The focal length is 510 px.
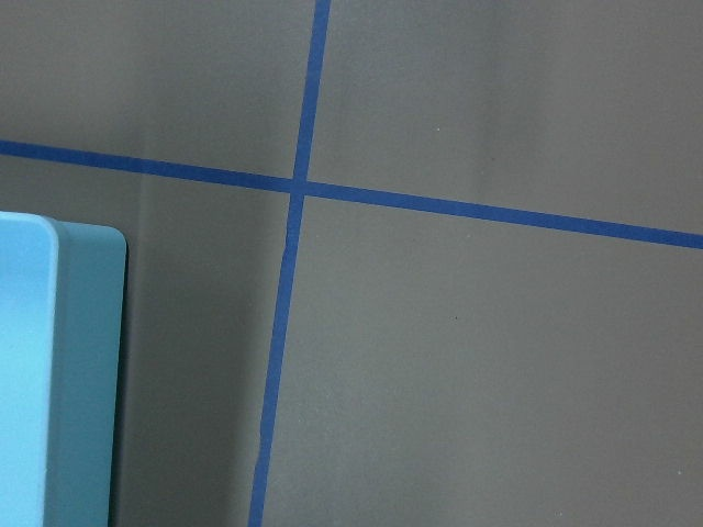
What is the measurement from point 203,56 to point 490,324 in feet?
0.93

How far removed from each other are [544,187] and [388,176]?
0.11 m

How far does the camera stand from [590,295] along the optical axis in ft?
1.23

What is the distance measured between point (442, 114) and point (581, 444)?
268mm

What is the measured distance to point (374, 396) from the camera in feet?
1.24

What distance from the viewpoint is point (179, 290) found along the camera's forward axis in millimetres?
371

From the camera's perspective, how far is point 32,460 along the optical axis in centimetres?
37.2

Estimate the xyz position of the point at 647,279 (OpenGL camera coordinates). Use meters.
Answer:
(0.219, -0.013, -0.374)

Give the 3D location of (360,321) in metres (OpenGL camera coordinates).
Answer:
(0.007, -0.044, -0.375)

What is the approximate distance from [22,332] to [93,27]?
224 millimetres

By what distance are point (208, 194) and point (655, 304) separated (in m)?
0.34

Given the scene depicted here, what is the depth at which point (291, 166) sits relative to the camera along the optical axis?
1.198 ft

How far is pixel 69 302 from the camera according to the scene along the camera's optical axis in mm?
280

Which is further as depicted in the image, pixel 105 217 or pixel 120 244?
pixel 105 217

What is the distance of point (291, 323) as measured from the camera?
1.227 feet

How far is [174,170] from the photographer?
14.32 inches

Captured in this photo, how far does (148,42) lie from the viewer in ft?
1.17

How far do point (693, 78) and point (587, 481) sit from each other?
30.9 cm

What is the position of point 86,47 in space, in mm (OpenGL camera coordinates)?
(-188, 151, -357)

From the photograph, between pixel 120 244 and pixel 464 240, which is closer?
pixel 120 244
